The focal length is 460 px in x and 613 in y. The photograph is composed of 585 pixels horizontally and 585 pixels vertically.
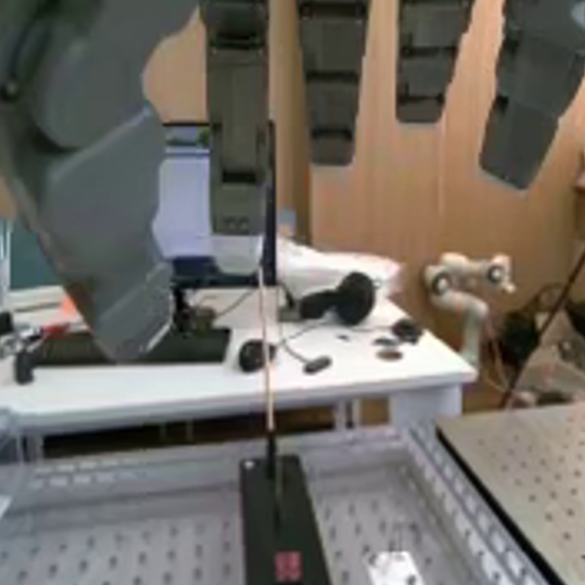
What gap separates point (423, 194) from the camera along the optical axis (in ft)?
9.515

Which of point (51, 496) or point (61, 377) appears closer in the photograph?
point (51, 496)

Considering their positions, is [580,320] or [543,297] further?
[543,297]

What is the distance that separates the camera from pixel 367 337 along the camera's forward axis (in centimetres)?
112.4

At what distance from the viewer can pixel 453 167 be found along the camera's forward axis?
3.031 m

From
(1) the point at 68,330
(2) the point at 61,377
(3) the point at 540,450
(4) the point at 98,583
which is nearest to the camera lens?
(4) the point at 98,583

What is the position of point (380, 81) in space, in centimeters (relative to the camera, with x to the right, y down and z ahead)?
(53.8, -97.1, 274.5)

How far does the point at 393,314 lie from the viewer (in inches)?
50.60

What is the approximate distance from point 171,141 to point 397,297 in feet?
6.775

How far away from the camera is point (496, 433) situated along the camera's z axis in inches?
22.89

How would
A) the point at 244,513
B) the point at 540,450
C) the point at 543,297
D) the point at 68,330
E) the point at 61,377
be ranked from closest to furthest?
the point at 244,513 < the point at 540,450 < the point at 61,377 < the point at 68,330 < the point at 543,297

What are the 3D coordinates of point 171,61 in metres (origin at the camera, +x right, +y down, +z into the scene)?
(-0.732, -1.054, 2.756)

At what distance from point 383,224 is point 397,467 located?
2.442 meters

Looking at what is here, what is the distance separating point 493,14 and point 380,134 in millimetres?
1019

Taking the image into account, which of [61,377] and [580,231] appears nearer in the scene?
[61,377]

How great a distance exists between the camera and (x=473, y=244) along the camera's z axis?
3.145 metres

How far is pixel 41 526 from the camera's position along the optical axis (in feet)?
1.478

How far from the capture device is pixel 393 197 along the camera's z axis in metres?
2.860

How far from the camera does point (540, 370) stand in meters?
2.413

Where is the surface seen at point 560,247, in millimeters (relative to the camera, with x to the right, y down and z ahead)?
(1982, -251, 3288)

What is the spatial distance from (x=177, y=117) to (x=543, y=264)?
267.4cm

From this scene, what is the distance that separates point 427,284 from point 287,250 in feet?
5.897

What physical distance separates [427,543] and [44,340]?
1.012 metres
